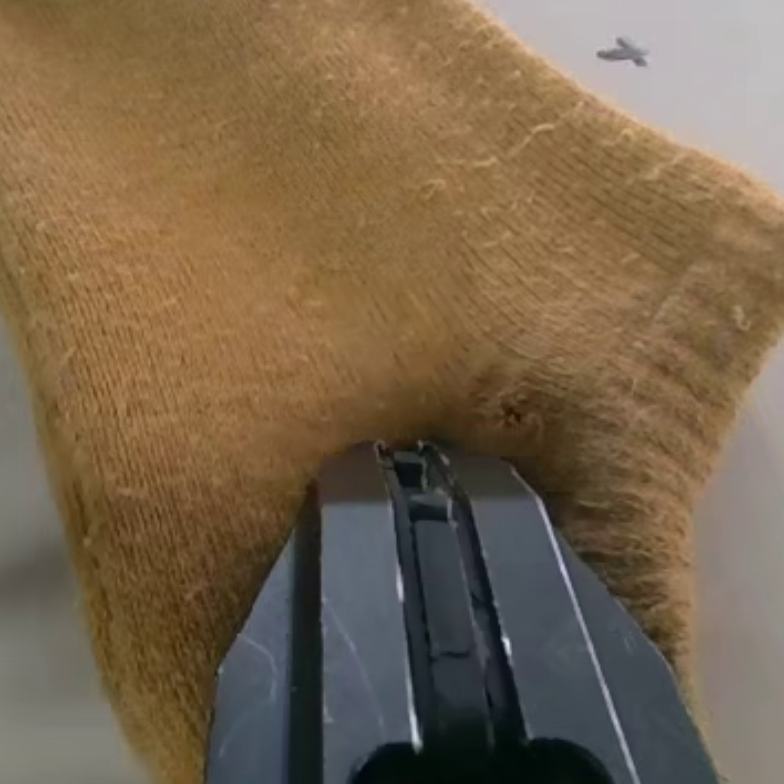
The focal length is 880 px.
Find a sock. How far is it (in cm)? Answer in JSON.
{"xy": [295, 218], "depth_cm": 11.2}
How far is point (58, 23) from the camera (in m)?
0.13
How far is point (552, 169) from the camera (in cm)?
10.5
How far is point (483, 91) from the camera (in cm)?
11.3
